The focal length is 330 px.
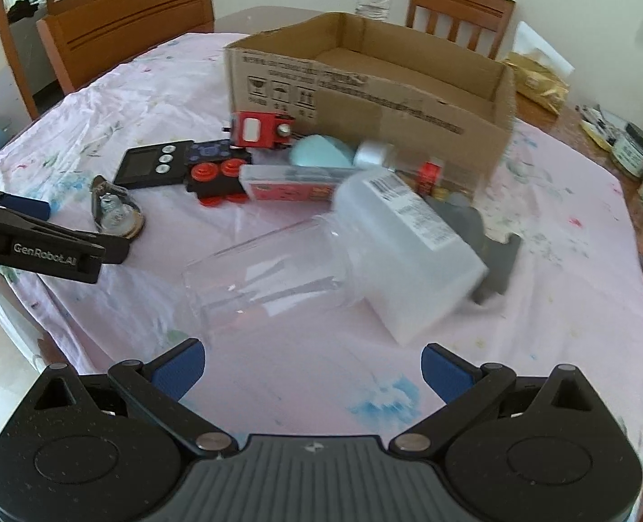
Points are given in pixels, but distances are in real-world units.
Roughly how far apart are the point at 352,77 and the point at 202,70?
25.6 centimetres

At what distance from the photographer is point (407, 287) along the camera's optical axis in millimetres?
155

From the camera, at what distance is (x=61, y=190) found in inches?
9.20

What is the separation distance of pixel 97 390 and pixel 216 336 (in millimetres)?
108

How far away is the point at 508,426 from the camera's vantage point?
56mm

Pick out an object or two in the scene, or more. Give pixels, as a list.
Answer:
- clear plastic container (335, 253)

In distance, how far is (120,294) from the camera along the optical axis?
18.8cm

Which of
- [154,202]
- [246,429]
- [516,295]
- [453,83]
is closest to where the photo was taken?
[246,429]

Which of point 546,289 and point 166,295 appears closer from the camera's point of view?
point 166,295

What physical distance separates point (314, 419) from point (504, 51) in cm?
139.7

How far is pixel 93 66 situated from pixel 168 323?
0.56 meters

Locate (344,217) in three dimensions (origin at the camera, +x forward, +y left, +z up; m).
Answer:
(0.182, -0.012, 0.024)

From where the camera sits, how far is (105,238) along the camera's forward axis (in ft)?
0.59

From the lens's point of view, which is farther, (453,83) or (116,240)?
(453,83)

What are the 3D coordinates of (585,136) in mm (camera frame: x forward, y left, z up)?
(423, -461, 218)

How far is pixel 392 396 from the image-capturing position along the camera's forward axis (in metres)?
0.17

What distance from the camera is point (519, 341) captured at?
0.631 feet

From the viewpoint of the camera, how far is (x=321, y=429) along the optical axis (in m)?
0.16
